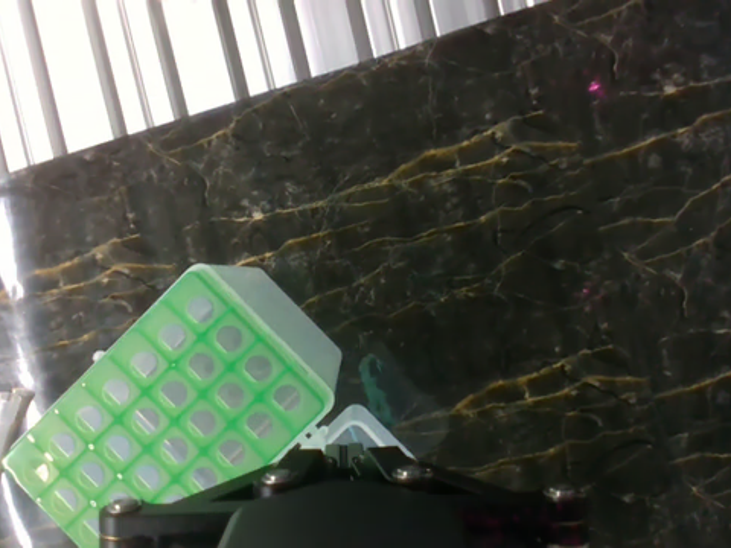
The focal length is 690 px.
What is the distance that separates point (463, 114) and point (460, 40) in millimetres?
44

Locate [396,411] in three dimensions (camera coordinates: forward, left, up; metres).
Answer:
(0.420, -0.019, -0.084)

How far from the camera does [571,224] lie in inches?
16.21

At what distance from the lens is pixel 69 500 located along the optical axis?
0.970ft

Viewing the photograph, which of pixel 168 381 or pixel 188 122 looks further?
pixel 188 122

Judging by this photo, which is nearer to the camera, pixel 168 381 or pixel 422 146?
pixel 168 381

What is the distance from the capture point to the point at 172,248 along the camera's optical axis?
42.3cm

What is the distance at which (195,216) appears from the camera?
42.2 cm

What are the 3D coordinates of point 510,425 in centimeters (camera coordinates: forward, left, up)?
(41.8, -8.8, -9.1)

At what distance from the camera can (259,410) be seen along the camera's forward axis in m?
0.29

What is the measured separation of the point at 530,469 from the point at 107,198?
307 millimetres

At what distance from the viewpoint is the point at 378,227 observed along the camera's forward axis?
417mm

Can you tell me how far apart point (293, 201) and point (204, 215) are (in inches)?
2.18

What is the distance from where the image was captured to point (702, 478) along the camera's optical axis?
414 mm

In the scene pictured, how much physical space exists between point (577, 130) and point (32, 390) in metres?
0.37

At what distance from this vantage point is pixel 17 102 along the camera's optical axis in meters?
0.42

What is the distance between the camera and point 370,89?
415mm

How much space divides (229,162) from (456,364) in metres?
0.19

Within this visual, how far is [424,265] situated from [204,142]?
0.15 meters

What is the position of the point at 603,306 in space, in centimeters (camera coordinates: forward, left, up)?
(41.3, -14.2, -1.9)
